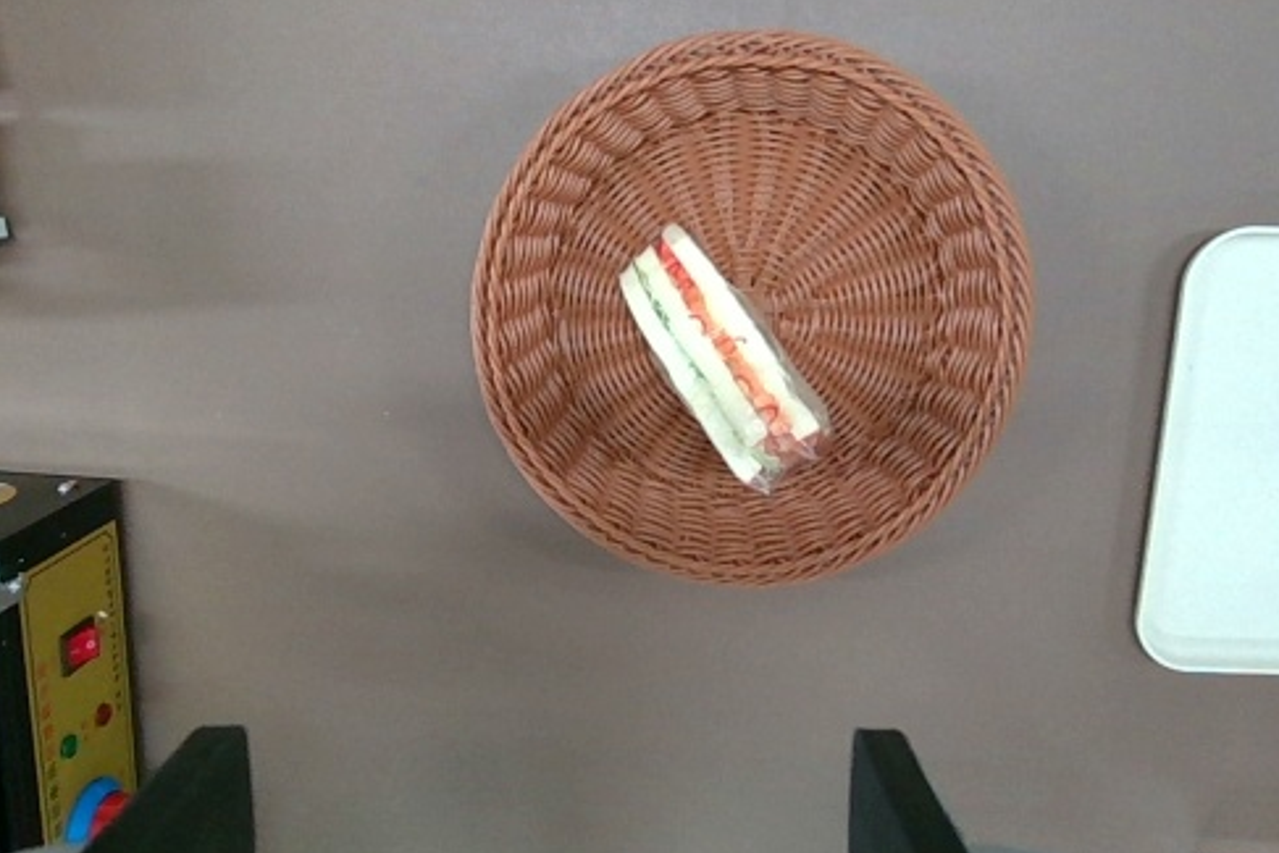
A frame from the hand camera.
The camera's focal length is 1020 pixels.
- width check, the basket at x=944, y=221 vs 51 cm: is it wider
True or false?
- false
